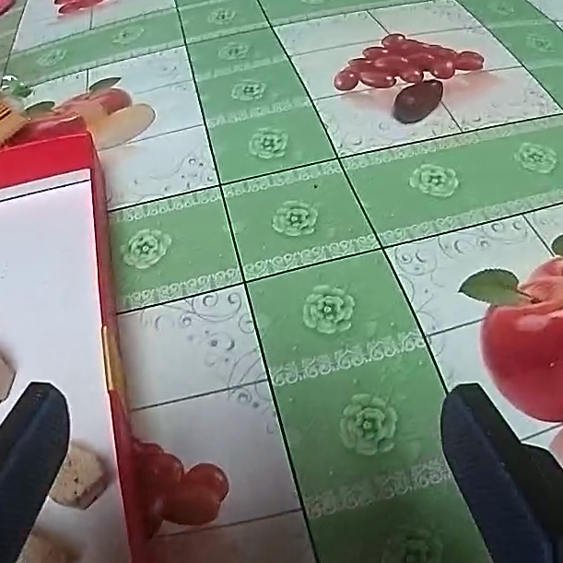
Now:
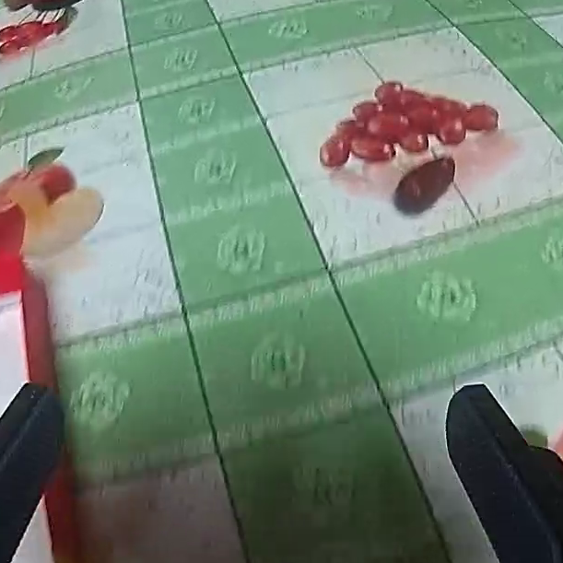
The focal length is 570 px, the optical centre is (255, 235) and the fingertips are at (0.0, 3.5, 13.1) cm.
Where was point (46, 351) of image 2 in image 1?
[103, 215]
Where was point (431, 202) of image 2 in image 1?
[424, 115]
